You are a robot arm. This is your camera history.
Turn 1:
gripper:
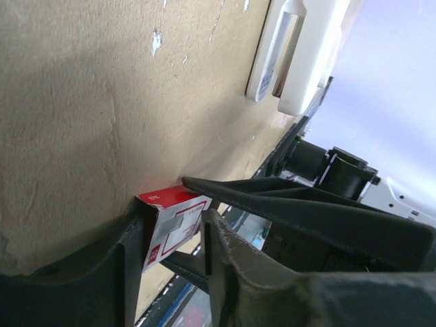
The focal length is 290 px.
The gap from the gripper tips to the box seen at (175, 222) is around 10mm.
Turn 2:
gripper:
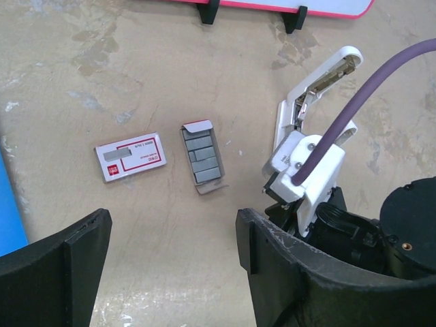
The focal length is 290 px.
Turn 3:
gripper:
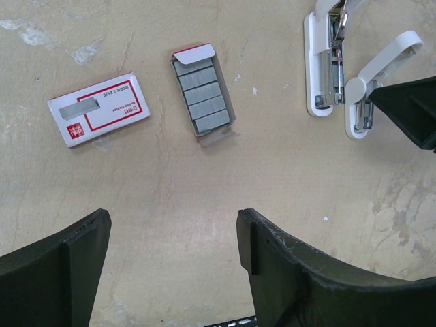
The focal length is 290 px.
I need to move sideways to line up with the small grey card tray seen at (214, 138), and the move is 28mm to the right.
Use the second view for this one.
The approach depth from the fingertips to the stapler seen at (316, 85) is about 241mm.
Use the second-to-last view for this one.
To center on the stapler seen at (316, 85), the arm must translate right.
